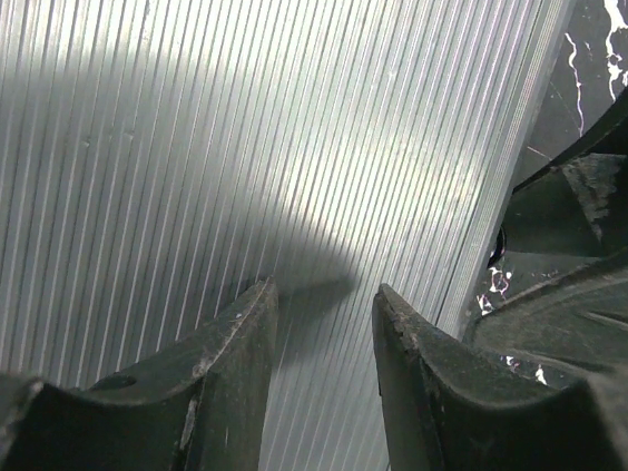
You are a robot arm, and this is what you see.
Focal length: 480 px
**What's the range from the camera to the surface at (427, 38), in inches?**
That's 5.7in.

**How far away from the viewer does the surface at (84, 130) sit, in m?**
That's 0.122m.

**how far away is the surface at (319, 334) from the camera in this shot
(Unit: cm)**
That's 16.1cm.

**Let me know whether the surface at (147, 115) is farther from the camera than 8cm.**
yes

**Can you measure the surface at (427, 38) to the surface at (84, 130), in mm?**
The distance is about 101mm.

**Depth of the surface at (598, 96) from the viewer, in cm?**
Close to 29.1cm.

